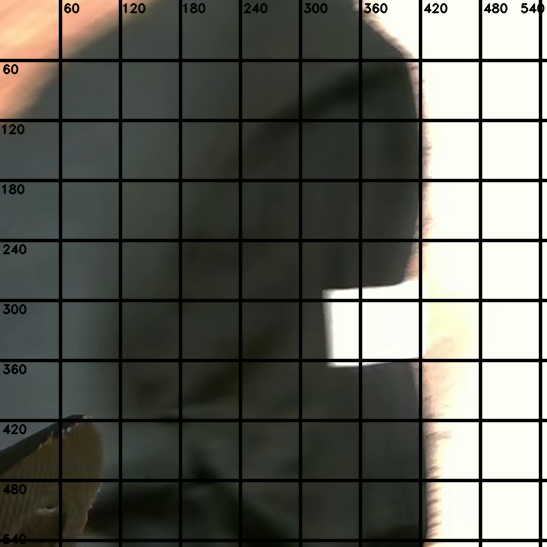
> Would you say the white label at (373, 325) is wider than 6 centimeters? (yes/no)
No
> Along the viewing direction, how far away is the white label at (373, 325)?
20.8 centimeters
